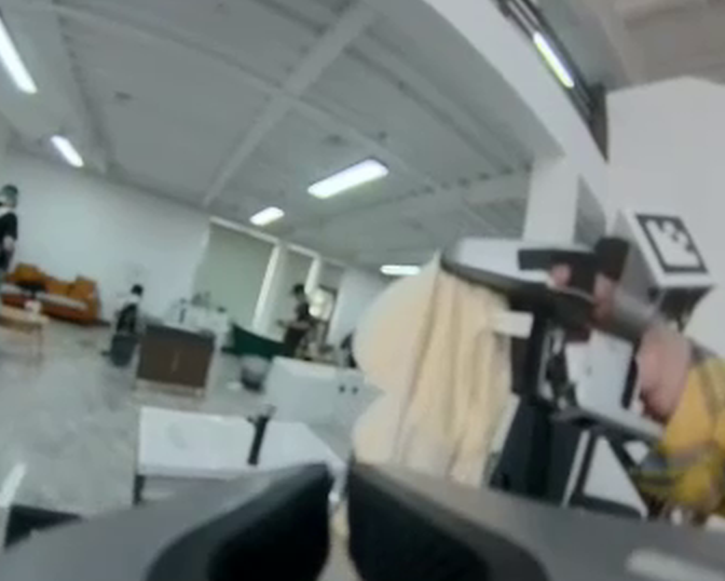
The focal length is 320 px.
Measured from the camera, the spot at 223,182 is 402 centimeters away.
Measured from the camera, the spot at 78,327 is 395 centimeters away.
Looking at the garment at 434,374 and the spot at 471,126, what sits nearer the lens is the garment at 434,374.
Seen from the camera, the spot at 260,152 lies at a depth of 340 centimeters.
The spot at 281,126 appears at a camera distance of 280 centimeters.
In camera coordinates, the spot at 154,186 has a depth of 442 centimeters.
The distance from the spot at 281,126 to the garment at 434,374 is 314 centimeters.
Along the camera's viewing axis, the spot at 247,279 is 498 centimeters out.
